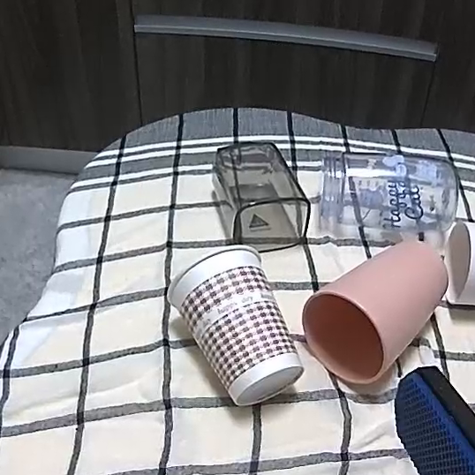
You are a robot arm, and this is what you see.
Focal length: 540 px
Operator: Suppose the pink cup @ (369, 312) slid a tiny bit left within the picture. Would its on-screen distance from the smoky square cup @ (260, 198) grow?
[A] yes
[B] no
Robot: [B] no
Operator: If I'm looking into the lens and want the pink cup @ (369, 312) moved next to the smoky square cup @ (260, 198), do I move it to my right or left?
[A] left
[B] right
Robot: [B] right
